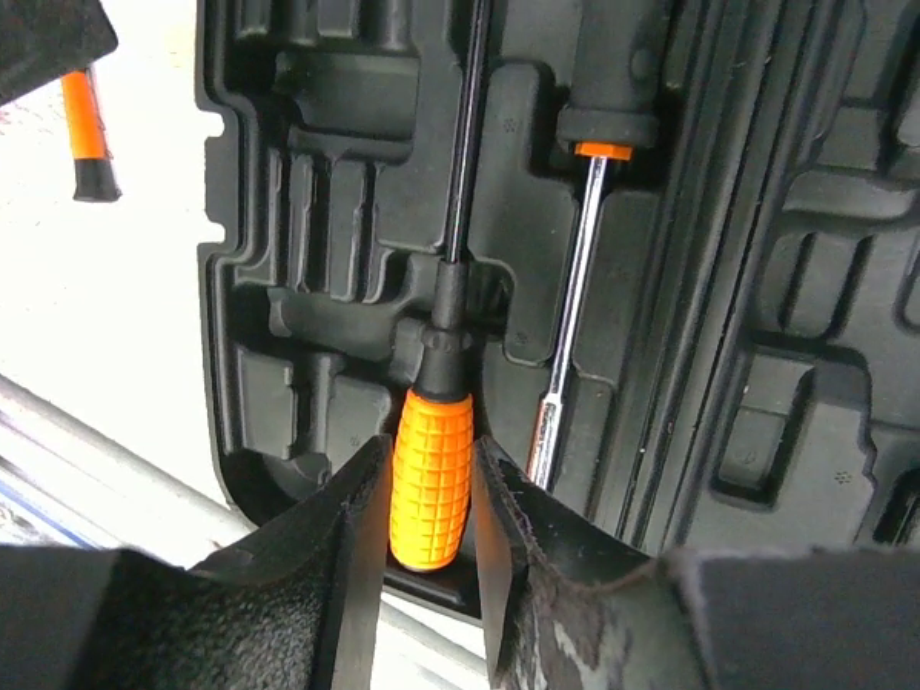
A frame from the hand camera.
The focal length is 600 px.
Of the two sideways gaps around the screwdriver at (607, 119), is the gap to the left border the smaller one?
no
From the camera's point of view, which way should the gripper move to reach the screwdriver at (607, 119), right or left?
right
